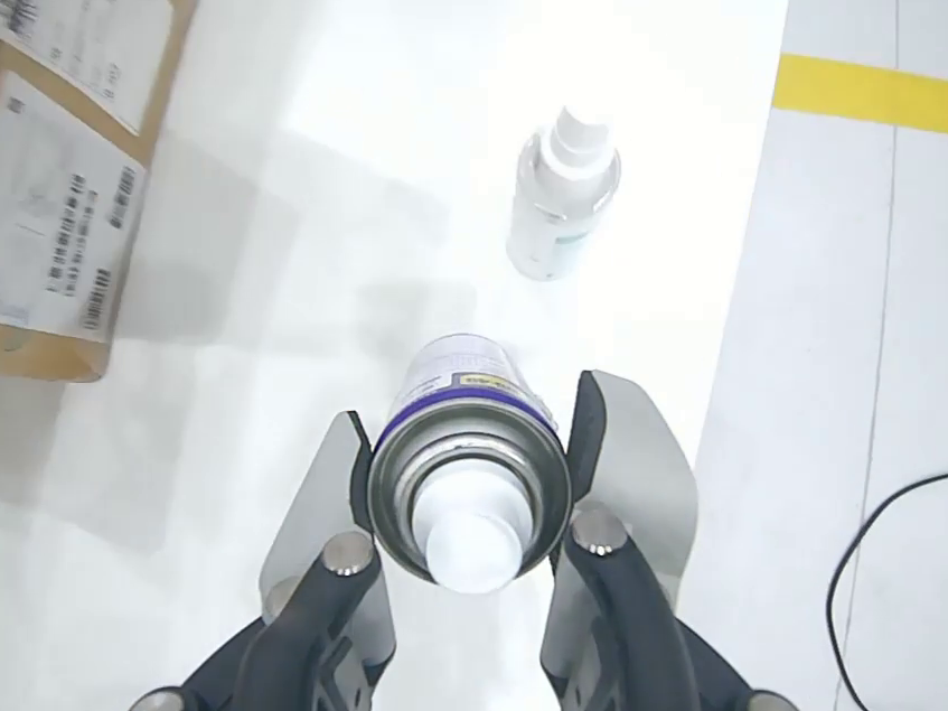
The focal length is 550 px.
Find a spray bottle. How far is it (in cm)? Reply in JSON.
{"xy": [562, 192], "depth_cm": 18.9}
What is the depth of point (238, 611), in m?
0.31
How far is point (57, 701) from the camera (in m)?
0.30
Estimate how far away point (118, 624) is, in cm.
30.6
